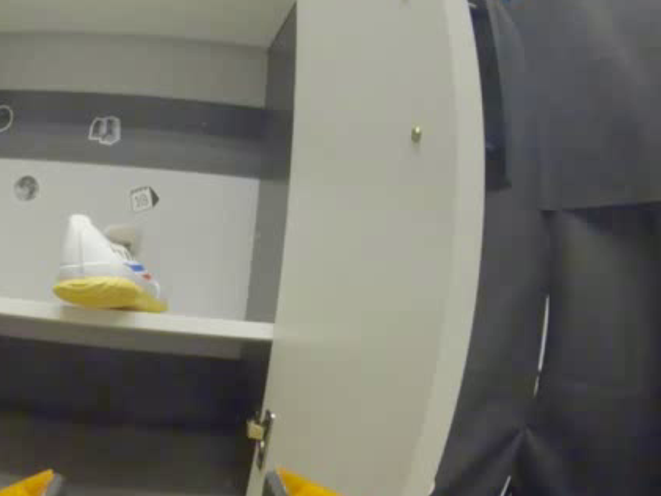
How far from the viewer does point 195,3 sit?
1.957ft

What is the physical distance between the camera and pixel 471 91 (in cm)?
22.0

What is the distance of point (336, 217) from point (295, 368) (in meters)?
0.135

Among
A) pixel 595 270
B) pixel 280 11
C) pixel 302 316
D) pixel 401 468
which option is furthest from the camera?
pixel 595 270

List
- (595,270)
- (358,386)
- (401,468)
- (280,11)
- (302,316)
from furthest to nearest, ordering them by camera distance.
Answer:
(595,270), (280,11), (302,316), (358,386), (401,468)

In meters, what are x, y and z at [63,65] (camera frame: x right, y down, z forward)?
(-0.384, -0.334, 0.648)

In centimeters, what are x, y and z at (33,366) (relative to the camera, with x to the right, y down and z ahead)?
(-39.6, 18.4, 57.7)

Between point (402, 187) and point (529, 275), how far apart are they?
103.9 centimetres

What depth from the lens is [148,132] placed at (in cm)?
68.5

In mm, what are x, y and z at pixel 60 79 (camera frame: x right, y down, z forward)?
(-387, -305, 646)

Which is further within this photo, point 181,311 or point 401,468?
point 181,311

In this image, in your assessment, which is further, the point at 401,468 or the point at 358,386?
the point at 358,386

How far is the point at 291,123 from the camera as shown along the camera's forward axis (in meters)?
0.533

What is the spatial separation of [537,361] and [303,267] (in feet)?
3.343

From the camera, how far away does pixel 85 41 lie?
26.01 inches

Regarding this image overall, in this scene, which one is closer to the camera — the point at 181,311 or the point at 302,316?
the point at 302,316

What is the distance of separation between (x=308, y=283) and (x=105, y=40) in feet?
1.930

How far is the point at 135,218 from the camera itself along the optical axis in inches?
26.50

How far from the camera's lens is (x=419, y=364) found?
221 mm

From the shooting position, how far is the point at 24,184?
2.040 ft

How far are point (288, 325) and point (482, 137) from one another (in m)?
0.257

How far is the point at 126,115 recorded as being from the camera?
0.676 metres

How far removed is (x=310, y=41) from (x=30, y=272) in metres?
0.519
